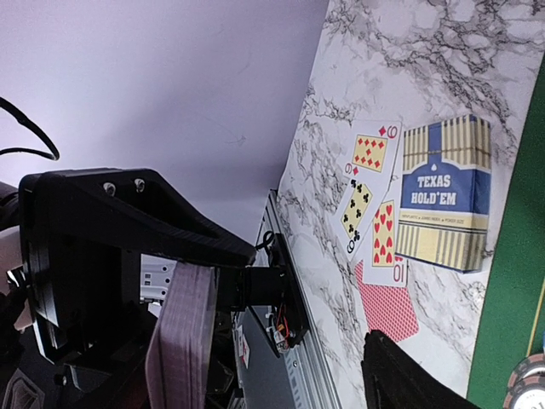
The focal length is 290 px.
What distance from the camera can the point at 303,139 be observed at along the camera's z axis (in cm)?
45.4

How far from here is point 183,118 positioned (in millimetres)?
502

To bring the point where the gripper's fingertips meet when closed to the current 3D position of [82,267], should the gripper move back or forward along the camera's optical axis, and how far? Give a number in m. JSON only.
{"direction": "forward", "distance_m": 0.021}

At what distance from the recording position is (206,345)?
6.7 centimetres

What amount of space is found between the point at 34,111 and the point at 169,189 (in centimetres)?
53.1

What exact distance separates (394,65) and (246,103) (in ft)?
1.02

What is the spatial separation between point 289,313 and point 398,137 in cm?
29.1

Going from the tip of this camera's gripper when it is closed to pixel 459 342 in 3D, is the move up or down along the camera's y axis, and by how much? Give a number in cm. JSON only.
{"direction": "down", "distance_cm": 3.6}

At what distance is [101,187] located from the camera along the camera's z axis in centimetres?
10.4

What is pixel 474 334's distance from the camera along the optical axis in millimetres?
132

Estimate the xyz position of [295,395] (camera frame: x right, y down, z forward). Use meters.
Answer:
(0.044, 0.283, 0.365)

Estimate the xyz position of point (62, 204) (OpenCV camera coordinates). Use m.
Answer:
(-0.076, 0.001, 0.092)

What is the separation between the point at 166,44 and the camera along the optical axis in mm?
418

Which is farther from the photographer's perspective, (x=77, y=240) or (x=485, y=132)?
(x=485, y=132)

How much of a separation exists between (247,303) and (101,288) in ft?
1.04

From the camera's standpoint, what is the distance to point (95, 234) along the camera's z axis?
9.5 cm

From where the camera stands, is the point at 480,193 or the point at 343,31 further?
the point at 343,31

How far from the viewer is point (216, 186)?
596 millimetres

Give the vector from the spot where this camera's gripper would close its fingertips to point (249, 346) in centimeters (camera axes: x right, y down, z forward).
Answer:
(-3.9, 29.7, 56.0)

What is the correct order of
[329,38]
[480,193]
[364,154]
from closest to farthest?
[480,193] → [364,154] → [329,38]

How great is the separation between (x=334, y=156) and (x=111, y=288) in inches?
11.10

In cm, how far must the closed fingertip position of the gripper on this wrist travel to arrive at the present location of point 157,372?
4.3

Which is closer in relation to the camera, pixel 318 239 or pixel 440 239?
pixel 440 239

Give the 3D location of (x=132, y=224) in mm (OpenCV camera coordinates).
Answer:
(-47, 8, 96)

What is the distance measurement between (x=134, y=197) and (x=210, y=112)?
410 millimetres

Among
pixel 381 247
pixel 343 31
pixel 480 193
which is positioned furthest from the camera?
pixel 343 31

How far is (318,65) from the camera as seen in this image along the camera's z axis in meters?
0.41
